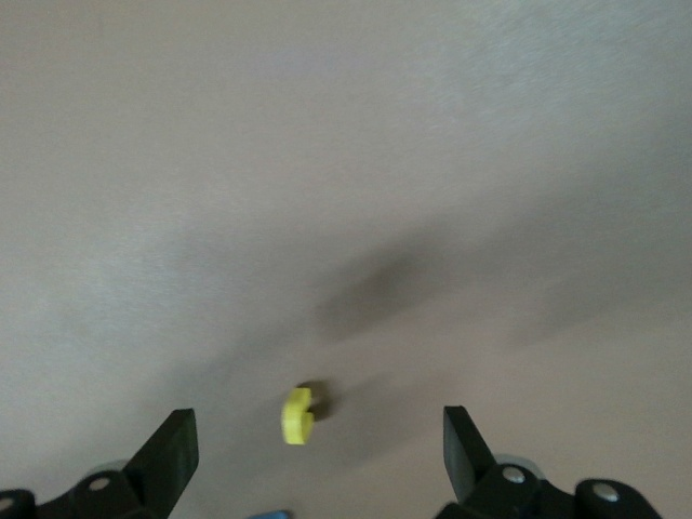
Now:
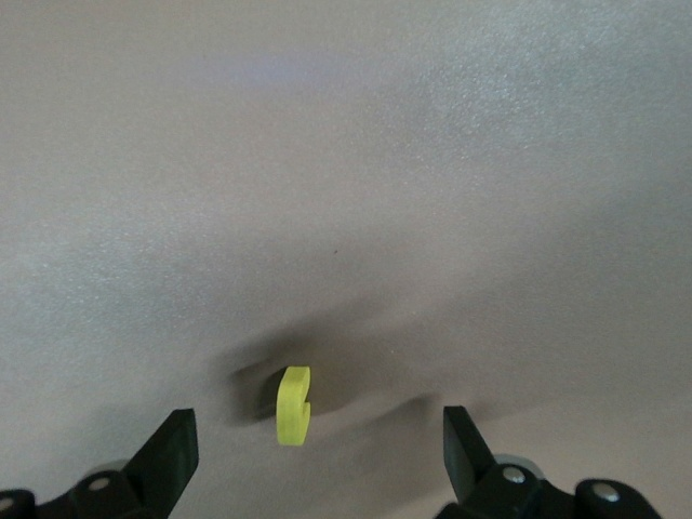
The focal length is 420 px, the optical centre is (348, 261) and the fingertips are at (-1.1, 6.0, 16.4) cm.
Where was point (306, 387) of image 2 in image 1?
[306, 404]
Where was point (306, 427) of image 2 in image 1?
[309, 431]
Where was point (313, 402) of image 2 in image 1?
[316, 410]
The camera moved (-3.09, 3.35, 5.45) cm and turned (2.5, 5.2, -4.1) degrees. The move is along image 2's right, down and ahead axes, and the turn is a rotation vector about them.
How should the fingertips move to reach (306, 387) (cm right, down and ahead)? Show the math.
Match in image 1: (306, 404)
Lens distortion: small
Corrected for the turn = (306, 404) rotated by (-2.5, -5.2, 4.1) degrees = (255, 422)
Shift in x = 255 - 306 = -51 px
Pixels from centre = 255 - 348 = -93 px
Depth = (focal length * move right - pixels from centre * move ahead) / shift = (420 * (-3.09) - (-93) * 5.45) / (-51) = (-1297.8 - (-506.85)) / (-51) = -790.95 / (-51) = 15.5 cm
Right of the camera = (x - centre x) * depth / focal length = (306 - 348) * 15.5 / 420 = -1.6 cm
Down from the camera = (y - centre y) * depth / focal length = (387 - 261) * 15.5 / 420 = 4.7 cm
From the fingertips = (right, down, depth) - fingertips = (-1.6, 4.7, 15.5) - (-1.1, 6.0, 16.4) = (-0.5, -1.3, -0.9) cm
Between the fingers? maybe
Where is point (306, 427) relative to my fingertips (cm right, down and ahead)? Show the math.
Match in image 1: (309, 431)
Lens distortion: small
Corrected for the turn = (309, 431) rotated by (-2.5, -5.2, 4.1) degrees = (256, 451)
Shift in x = 256 - 306 = -50 px
Pixels from centre = 256 - 348 = -92 px
Depth = (focal length * move right - pixels from centre * move ahead) / shift = (420 * (-3.09) - (-92) * 5.45) / (-50) = (-1297.8 - (-501.4)) / (-50) = -796.4 / (-50) = 15.9 cm
Right of the camera = (x - centre x) * depth / focal length = (306 - 348) * 15.9 / 420 = -1.6 cm
Down from the camera = (y - centre y) * depth / focal length = (427 - 261) * 15.9 / 420 = 6.3 cm
From the fingertips = (right, down, depth) - fingertips = (-1.6, 6.3, 15.9) - (-1.1, 6.0, 16.4) = (-0.5, 0.3, -0.5) cm
Between the fingers? yes
